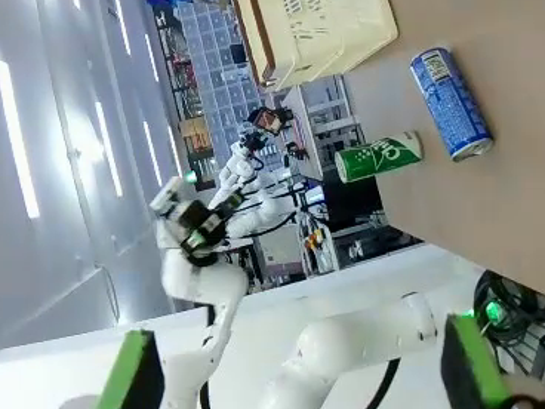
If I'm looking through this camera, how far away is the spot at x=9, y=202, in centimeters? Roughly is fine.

Approximately 306 cm.

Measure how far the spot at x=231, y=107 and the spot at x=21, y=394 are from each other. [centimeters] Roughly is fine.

Approximately 377 cm.

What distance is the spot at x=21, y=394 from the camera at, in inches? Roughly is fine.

Approximately 83 in.

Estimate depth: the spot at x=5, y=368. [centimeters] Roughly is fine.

Approximately 209 cm.

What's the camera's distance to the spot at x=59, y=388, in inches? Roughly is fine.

Approximately 83 in.

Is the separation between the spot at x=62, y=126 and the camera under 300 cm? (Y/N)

N.

